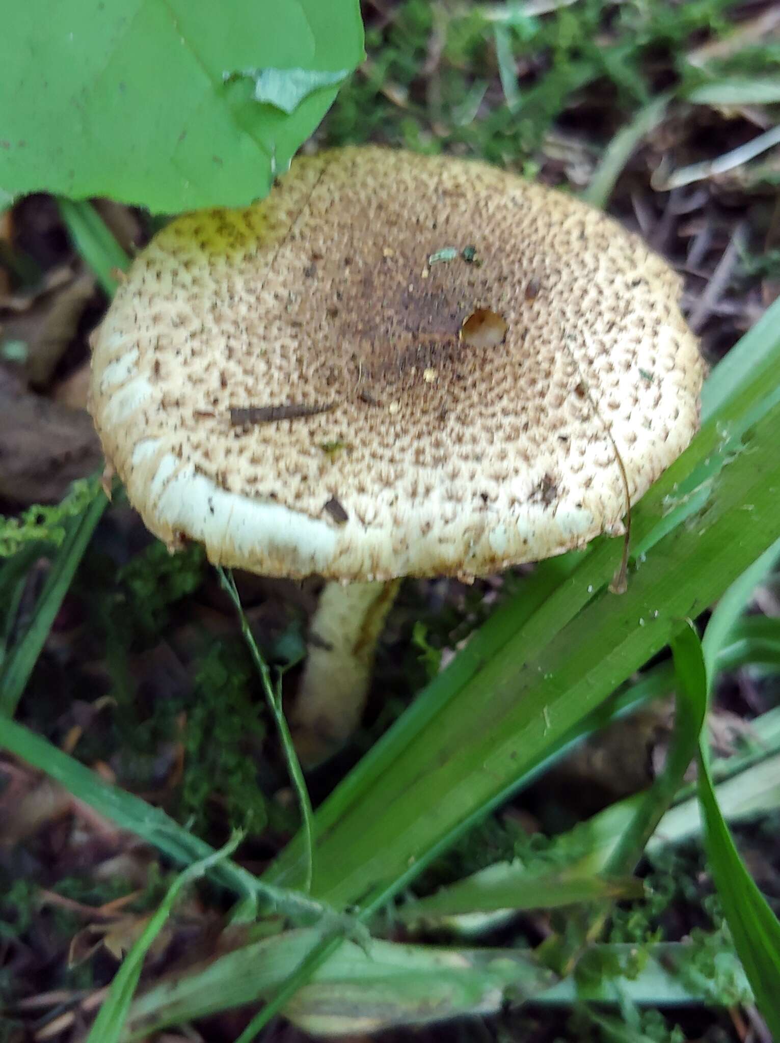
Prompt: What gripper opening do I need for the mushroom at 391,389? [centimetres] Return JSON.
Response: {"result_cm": 9.3}

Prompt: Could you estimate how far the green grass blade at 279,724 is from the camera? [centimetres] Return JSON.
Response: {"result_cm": 15.6}

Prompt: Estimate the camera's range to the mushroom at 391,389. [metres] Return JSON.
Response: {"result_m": 0.161}

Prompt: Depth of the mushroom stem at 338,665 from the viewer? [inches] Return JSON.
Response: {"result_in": 8.5}

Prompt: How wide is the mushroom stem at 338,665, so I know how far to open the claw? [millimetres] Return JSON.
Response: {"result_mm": 14}

